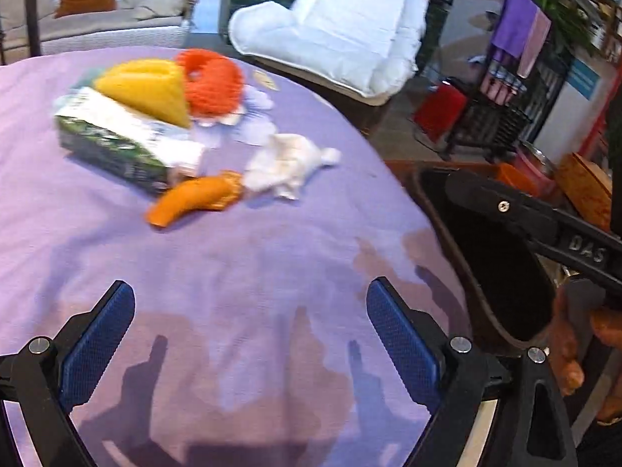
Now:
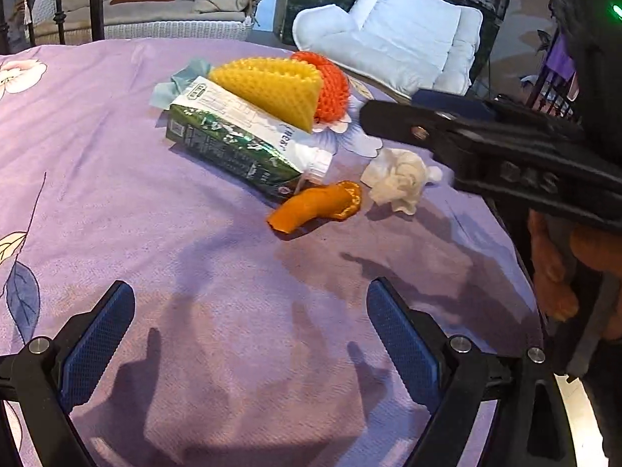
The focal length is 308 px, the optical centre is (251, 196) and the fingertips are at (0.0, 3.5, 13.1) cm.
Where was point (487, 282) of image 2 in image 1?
[386, 265]
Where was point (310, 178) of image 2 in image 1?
[181, 171]
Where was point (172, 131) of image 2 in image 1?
[64, 140]
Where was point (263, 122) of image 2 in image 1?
[136, 123]
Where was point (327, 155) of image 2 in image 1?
[199, 147]
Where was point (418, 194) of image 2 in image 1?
[305, 177]
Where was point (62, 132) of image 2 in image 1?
out of view
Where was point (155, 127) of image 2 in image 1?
[56, 138]
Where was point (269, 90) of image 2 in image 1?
[135, 91]
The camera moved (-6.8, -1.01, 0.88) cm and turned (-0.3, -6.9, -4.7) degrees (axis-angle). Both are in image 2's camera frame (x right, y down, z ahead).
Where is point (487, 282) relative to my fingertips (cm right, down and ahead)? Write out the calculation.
In image 1: (386, 265)
Lens distortion: too large to triangulate
Depth by eye ≈ 18.1 cm
Right of the camera ≈ 18.5 cm
Down from the camera ≈ 6.8 cm
Offset = (right, down, depth) - fingertips = (18.5, 6.8, 18.1) - (0.0, 3.5, 13.1) = (18.5, 3.3, 5.0) cm
Between the fingers? no
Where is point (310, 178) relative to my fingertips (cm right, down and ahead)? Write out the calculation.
In image 1: (181, 171)
Lens distortion: small
With the camera's turn undone = (181, 171) rotated by (0.3, 6.9, 4.7) degrees = (221, 166)
Disparity in x = 221 - 310 = -89 px
Pixels from centre = 221 - 251 = -30 px
Depth = (focal length * move right - pixels from centre * move ahead) / disparity = (308 * (-6.8) - (-30) * 0.88) / (-89) = (-2094.4 - (-26.4)) / (-89) = -2068 / (-89) = 23.2 cm
Right of the camera = (x - centre x) * depth / focal length = (310 - 251) * 23.2 / 308 = 4.4 cm
Down from the camera = (y - centre y) * depth / focal length = (178 - 196) * 23.2 / 308 = -1.4 cm
Offset = (right, down, depth) - fingertips = (4.4, -1.4, 23.2) - (0.0, 3.5, 13.1) = (4.4, -4.9, 10.1) cm
Between the fingers? no
